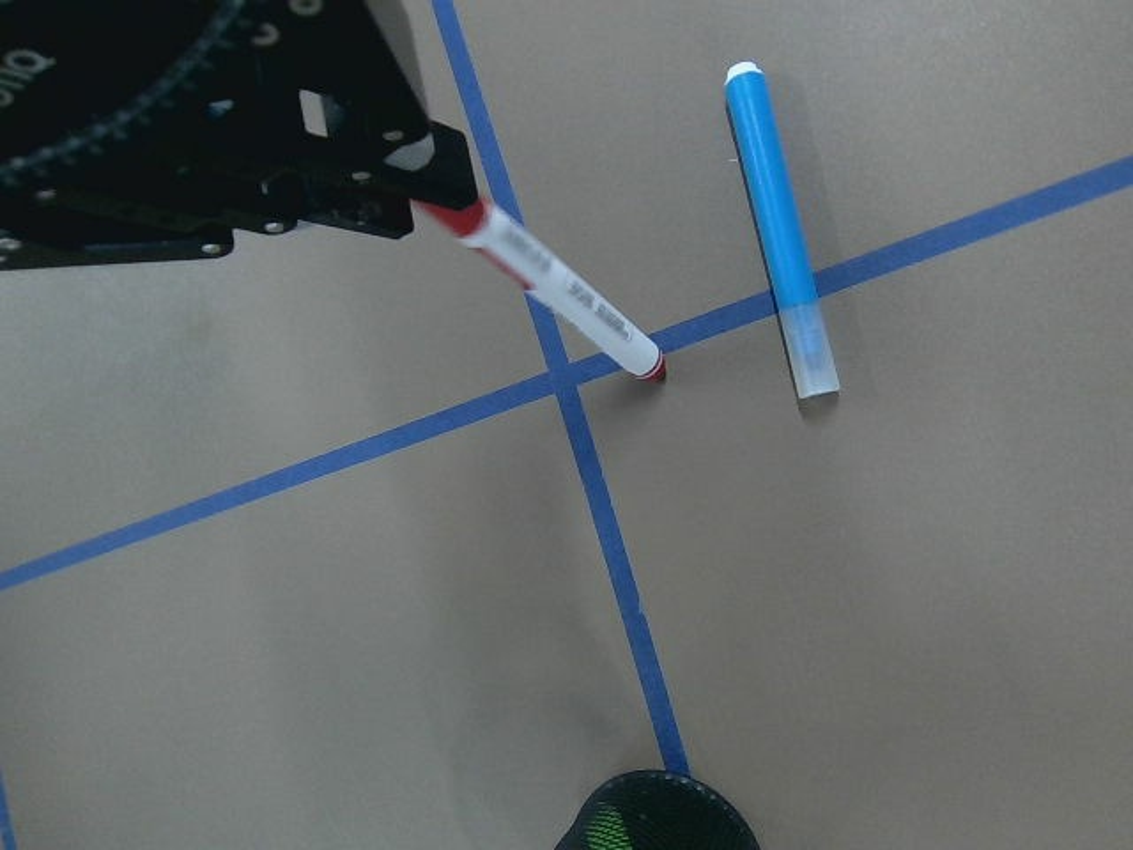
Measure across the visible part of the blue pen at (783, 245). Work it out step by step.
True size ≈ 13.1 cm
Endpoints: (740, 64), (819, 393)
Apparent size = √((819 - 740)² + (393 - 64)²) = 338 px
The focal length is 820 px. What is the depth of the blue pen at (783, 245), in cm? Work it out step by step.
Distance from the camera = focal length × true size / apparent size = 820 × 13.1 / 338 = 31.8 cm
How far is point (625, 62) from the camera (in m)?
0.346
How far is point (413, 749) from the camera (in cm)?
37.6
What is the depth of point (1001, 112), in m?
0.297
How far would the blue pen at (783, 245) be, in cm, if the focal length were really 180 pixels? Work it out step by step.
Distance from the camera = focal length × true size / apparent size = 180 × 13.1 / 338 = 7.0 cm
